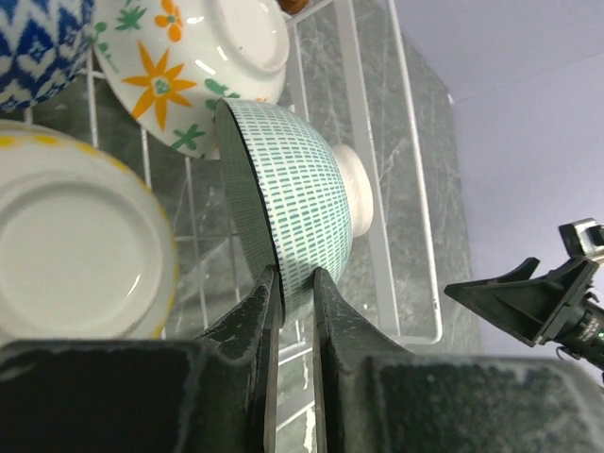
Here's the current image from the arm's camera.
Q: how far to the teal bowl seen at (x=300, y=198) from the fingertips
[centimetres] Just the number.
A: 3.2
